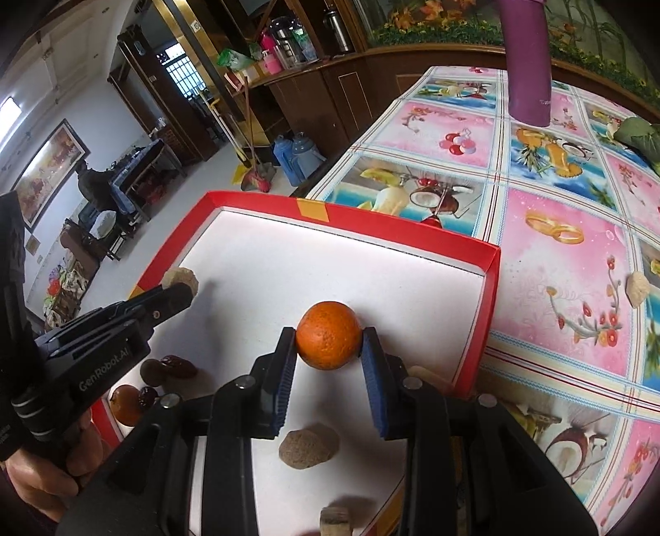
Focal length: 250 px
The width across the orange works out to 3.0 centimeters.
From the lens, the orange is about 10.7 centimeters away.
